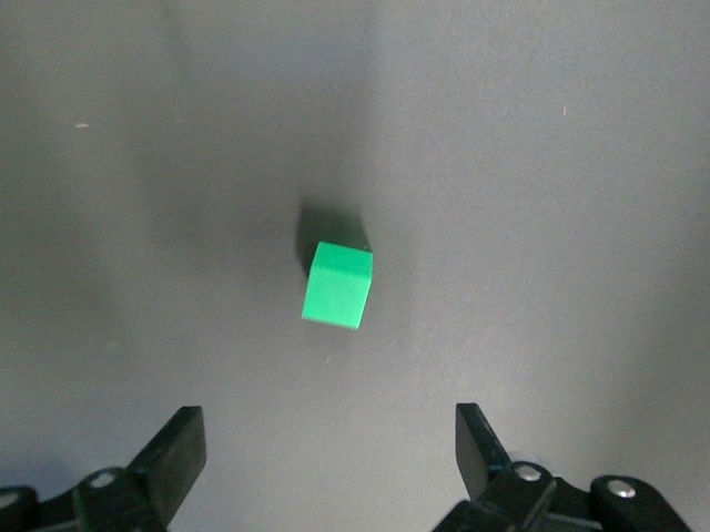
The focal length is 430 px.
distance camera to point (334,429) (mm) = 343
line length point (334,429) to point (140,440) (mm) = 166
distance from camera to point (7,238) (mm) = 276
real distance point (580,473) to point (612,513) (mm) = 320
